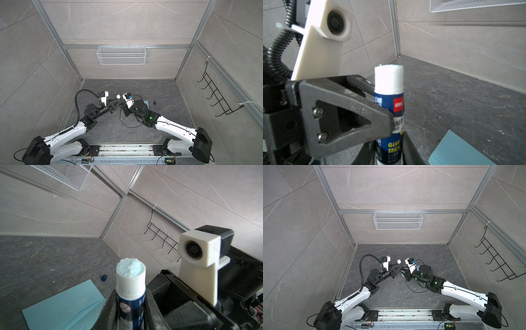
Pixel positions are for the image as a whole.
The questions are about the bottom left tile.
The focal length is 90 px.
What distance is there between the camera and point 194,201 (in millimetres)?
610

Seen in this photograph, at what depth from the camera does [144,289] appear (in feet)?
0.246

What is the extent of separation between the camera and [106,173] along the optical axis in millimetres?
549

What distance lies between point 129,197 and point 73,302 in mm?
758

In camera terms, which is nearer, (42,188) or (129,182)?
(42,188)

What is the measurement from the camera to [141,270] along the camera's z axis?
0.226ft

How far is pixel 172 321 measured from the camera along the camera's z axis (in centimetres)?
8.9

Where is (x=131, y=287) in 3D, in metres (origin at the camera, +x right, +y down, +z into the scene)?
(0.000, 0.030, 0.067)

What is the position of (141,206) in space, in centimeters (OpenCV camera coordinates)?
(8.0, -28.4, 75.8)

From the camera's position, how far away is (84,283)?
15.95 inches

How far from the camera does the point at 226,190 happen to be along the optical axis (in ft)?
1.776

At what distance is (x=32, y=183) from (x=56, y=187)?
0.078 m

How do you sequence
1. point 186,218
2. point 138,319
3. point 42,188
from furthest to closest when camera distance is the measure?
point 186,218, point 42,188, point 138,319

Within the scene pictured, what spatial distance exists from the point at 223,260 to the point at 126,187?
82.3cm

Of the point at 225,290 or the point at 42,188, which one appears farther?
the point at 42,188

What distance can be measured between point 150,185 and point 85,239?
63.2cm

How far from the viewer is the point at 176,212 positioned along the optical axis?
655 millimetres
